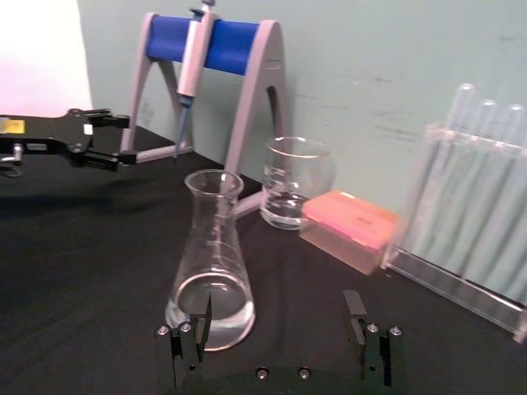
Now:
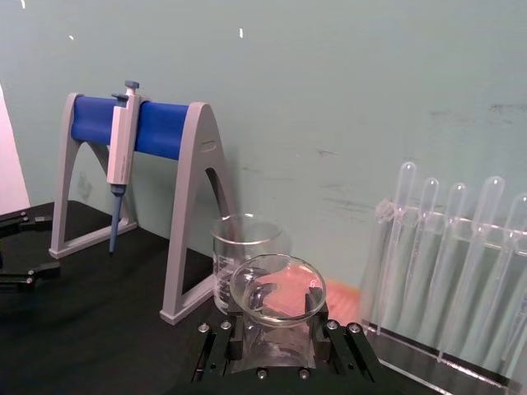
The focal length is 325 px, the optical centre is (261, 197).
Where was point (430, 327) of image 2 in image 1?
[460, 254]
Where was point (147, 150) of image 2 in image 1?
[216, 66]
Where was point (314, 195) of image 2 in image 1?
[366, 122]
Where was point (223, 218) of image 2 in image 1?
[277, 139]
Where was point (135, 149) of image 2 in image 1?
[205, 65]
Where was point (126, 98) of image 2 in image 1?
[202, 13]
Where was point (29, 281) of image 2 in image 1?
[114, 160]
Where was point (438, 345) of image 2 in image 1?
[465, 272]
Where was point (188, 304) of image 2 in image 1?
[240, 209]
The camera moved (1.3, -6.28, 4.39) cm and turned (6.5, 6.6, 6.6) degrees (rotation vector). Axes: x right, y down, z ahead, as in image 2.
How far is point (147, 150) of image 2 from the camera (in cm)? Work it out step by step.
Match in image 1: (216, 66)
Lens distortion: small
Corrected for the turn = (216, 66) rotated by (-6.5, -6.6, -6.6) degrees = (167, 112)
Parallax in y = 112 − 150 = -38 px
Pixels from centre = 112 − 197 = -85 px
Depth = (focal length × move down − pixels from centre × move ahead) / parallax = (325 × (-6.28) − (-85) × 4.39) / (-38) = (-2041 − (-373.15)) / (-38) = -1667.85 / (-38) = 43.9 cm
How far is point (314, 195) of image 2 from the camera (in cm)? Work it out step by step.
Match in image 1: (366, 122)
Lens distortion: small
Corrected for the turn = (366, 122) rotated by (-6.5, -6.6, -6.6) degrees = (318, 153)
Parallax in y = 153 − 195 = -42 px
Pixels from centre = 153 − 197 = -44 px
Depth = (focal length × move down − pixels from centre × move ahead) / parallax = (325 × (-6.28) − (-44) × 4.39) / (-42) = (-2041 − (-193.16)) / (-42) = -1847.84 / (-42) = 44.0 cm
